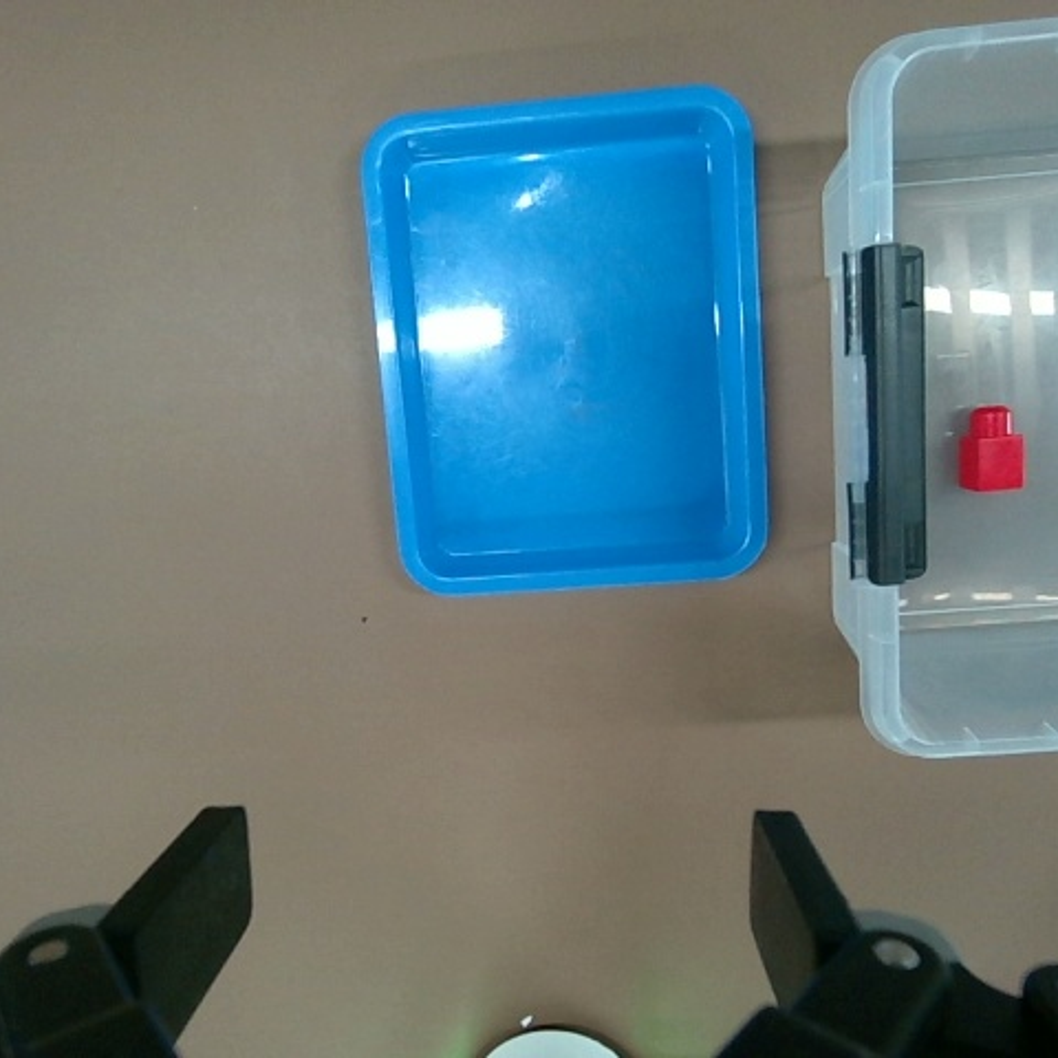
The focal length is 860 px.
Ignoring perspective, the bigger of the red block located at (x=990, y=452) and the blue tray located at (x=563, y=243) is the blue tray.
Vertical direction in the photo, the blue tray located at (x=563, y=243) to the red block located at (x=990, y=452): down.
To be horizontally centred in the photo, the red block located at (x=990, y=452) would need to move left.
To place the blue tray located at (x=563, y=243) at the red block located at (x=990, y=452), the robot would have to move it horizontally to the right in the image.
